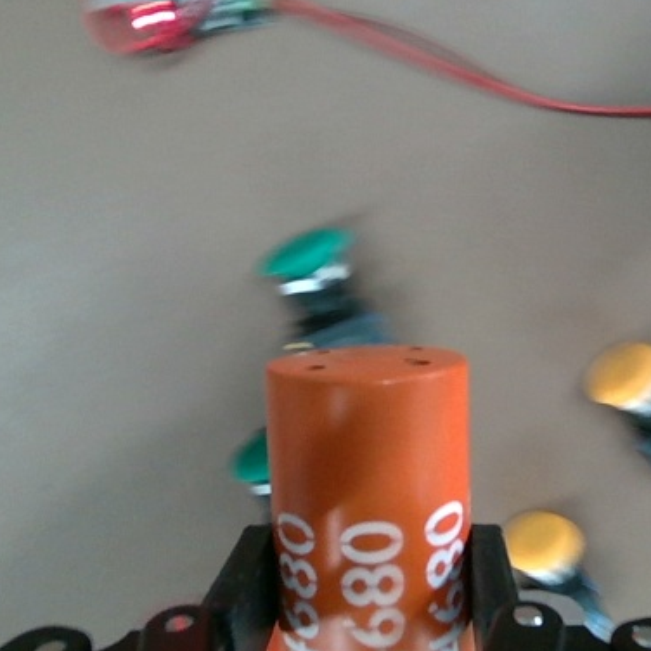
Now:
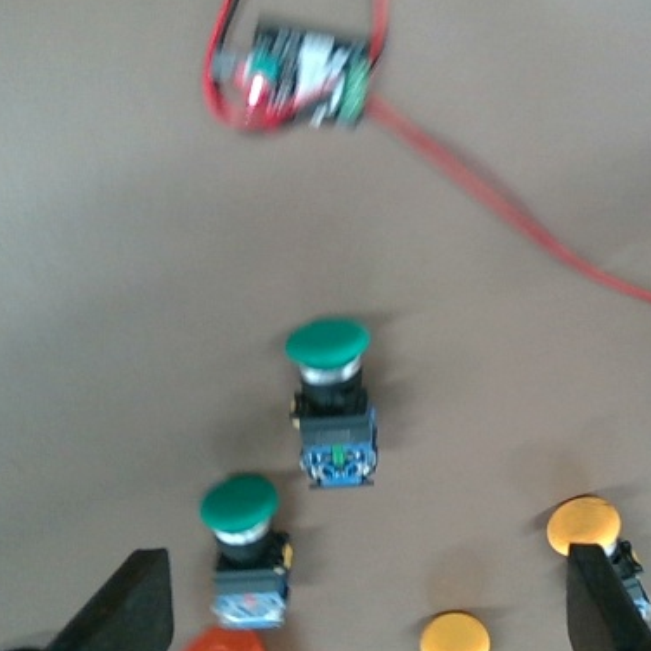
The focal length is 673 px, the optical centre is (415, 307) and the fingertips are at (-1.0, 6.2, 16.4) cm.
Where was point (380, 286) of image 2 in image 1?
[344, 182]
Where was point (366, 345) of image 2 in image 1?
[346, 244]
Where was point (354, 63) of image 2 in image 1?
out of view
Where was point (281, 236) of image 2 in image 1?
[228, 159]
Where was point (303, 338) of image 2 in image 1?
[279, 255]
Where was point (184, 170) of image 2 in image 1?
[107, 120]
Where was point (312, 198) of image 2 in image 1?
[246, 110]
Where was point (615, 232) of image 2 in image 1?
[559, 57]
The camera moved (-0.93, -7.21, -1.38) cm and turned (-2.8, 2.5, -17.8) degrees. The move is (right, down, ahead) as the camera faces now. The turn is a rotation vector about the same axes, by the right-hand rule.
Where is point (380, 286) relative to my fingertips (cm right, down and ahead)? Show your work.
Match in image 1: (344, 182)
Lens distortion: small
With the camera's turn undone = (344, 182) rotated by (2.8, -2.5, 17.8) degrees = (361, 127)
Shift in y = 127 - 286 = -159 px
Pixels from centre = 127 - 307 = -180 px
Depth = (focal length * move down - pixels from centre * move ahead) / shift = (673 * (-7.21) - (-180) * (-1.38)) / (-159) = (-4852.33 - 248.4) / (-159) = -5100.73 / (-159) = 32.1 cm
Right of the camera = (x - centre x) * depth / focal length = (380 - 415) * 32.1 / 673 = -1.7 cm
Down from the camera = (y - centre y) * depth / focal length = (286 - 307) * 32.1 / 673 = -1.0 cm
From the fingertips = (right, down, depth) - fingertips = (-1.7, -1.0, 32.1) - (-1.0, 6.2, 16.4) = (-0.7, -7.2, 15.7) cm
Would the fingertips close on that exact spot? no
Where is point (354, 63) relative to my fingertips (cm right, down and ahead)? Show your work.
Match in image 1: out of view, so can't triangulate
Depth: about 27.9 cm
Right of the camera = (x - centre x) * depth / focal length = (354 - 415) * 27.9 / 673 = -2.5 cm
Down from the camera = (y - centre y) * depth / focal length = (63 - 307) * 27.9 / 673 = -10.1 cm
From the fingertips = (right, down, depth) - fingertips = (-2.5, -10.1, 27.9) - (-1.0, 6.2, 16.4) = (-1.5, -16.3, 11.5) cm
Would the fingertips close on that exact spot? no
